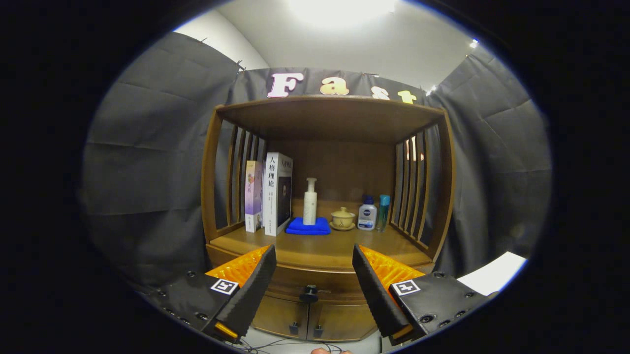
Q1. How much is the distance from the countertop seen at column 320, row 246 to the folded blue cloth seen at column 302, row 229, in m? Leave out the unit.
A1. 0.099

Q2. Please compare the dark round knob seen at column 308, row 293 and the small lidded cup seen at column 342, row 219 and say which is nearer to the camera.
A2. dark round knob

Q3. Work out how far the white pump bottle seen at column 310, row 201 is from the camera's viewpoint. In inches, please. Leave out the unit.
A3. 20.4

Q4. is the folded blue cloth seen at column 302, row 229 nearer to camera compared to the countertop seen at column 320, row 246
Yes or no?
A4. No.

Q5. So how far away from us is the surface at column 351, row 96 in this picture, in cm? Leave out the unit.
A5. 27.7

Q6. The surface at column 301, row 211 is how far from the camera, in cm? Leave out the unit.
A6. 61.7

